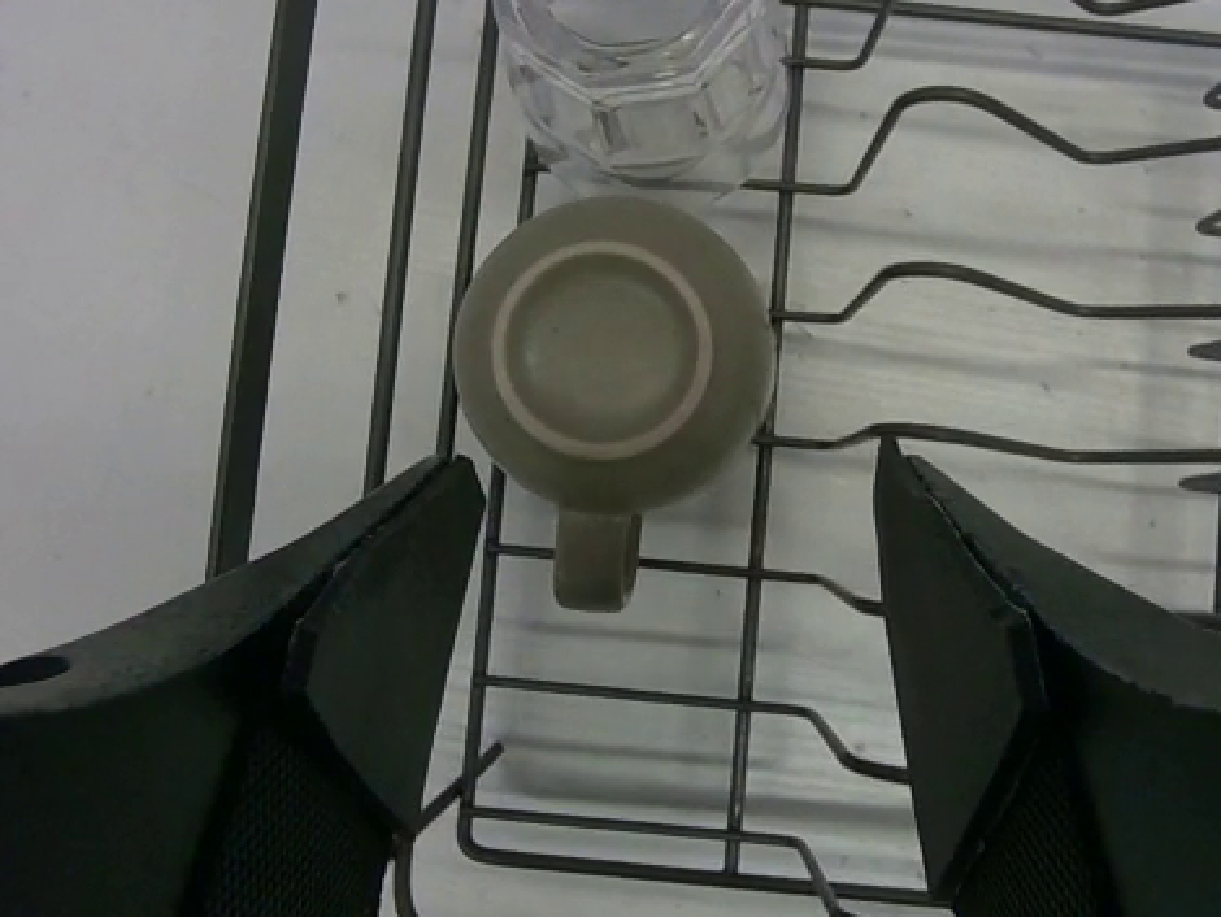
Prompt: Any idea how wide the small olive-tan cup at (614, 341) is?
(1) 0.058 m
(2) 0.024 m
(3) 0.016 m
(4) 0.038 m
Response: (1)

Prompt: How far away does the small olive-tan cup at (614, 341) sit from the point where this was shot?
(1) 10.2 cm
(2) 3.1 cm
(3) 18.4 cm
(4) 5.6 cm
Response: (3)

